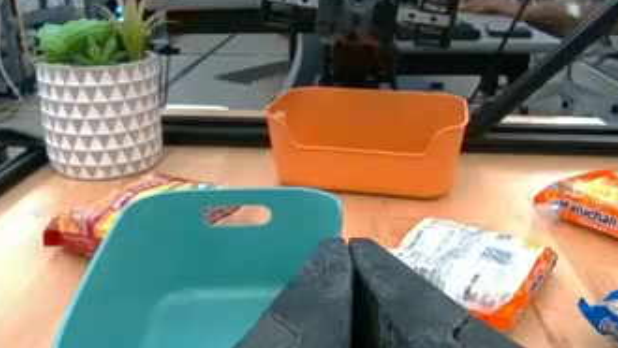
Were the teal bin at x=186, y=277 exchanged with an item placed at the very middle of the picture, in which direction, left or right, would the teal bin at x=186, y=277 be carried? right
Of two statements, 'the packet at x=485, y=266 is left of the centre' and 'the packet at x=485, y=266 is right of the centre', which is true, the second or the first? the second
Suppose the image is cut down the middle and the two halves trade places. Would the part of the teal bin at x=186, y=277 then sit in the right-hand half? yes
